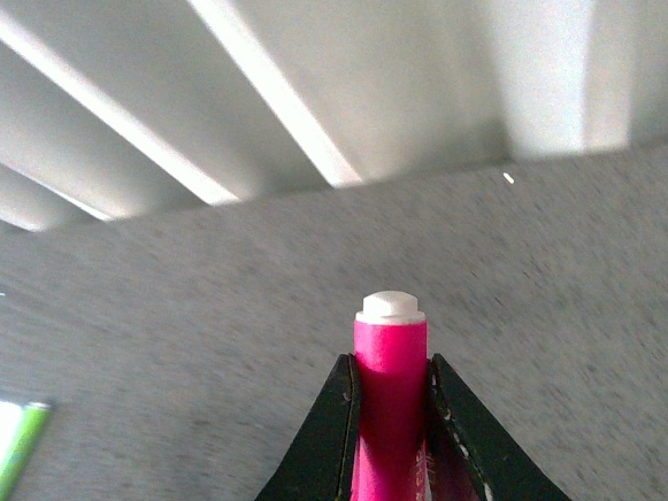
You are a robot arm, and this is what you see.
Which is the more faraway one, the spot at (423, 252) or the spot at (382, 406)? Reply in plain English.
The spot at (423, 252) is farther.
Which is the more faraway one, the spot at (645, 206) or the spot at (179, 52)? Reply in plain English.
The spot at (179, 52) is farther.
Which is the more faraway one, the spot at (256, 274) or the spot at (263, 405)? Reply in plain English.
The spot at (256, 274) is farther.
